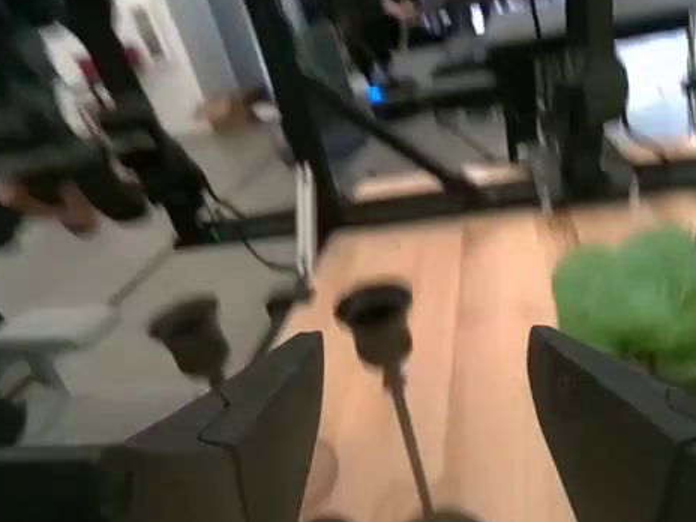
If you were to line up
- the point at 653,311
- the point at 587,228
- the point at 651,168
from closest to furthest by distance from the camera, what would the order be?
the point at 653,311 < the point at 587,228 < the point at 651,168

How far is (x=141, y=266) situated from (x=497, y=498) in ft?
9.160

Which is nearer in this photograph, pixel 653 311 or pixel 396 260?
pixel 653 311

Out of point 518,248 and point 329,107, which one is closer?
point 518,248

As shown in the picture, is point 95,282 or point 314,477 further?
point 95,282

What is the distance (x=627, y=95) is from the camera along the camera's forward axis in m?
0.546

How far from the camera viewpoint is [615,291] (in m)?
0.229

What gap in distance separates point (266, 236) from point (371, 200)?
17.5 cm

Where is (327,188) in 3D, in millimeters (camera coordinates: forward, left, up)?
(698, 27, 103)

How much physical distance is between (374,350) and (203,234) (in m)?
0.666

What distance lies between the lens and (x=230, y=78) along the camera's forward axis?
17.682 feet

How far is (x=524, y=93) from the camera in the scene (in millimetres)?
1062

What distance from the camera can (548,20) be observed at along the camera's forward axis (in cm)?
99.6

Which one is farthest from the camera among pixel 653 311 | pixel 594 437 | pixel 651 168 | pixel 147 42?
pixel 147 42

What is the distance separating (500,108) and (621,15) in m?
0.296

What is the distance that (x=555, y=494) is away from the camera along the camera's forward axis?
308 mm

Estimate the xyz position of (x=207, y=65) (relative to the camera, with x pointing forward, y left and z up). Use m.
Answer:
(5.229, 1.460, 2.057)

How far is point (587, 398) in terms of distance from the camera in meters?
0.079

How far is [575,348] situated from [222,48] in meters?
5.808

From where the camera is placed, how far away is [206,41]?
514.5 cm

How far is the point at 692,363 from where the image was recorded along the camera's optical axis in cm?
19.6

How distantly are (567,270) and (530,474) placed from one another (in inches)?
6.19

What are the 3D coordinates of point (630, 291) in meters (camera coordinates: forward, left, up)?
(0.225, -0.137, -0.015)
